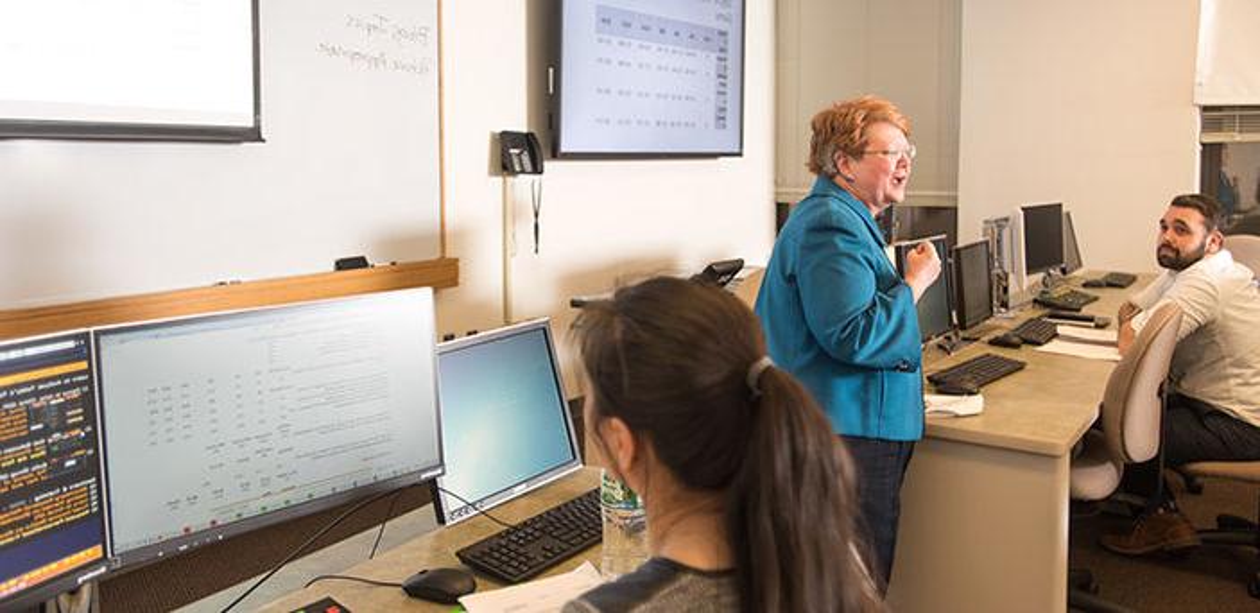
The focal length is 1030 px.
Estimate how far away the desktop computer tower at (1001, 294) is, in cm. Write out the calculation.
Edges: (1001, 270), (1003, 312)
Real size ≈ 16.3 cm
Size in the image = √((1003 − 1001)² + (312 − 270)²) = 42 px
Depth = focal length × real size / size in the image = 1030 × 16.3 / 42 = 399.7 cm
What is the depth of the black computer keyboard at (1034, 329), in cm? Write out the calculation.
Edges: (1010, 331), (1058, 331)
Real size ≈ 16.7 cm
Size in the image = 1058 − 1010 = 48 px
Depth = focal length × real size / size in the image = 1030 × 16.7 / 48 = 358.4 cm
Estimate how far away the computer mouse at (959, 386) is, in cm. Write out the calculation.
Edges: (933, 387), (980, 387)
Real size ≈ 12.6 cm
Size in the image = 980 − 933 = 47 px
Depth = focal length × real size / size in the image = 1030 × 12.6 / 47 = 276.1 cm
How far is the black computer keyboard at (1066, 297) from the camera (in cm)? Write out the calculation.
Edges: (1034, 297), (1097, 300)
Real size ≈ 26.3 cm
Size in the image = √((1097 − 1034)² + (300 − 297)²) = 63 px
Depth = focal length × real size / size in the image = 1030 × 26.3 / 63 = 430.0 cm
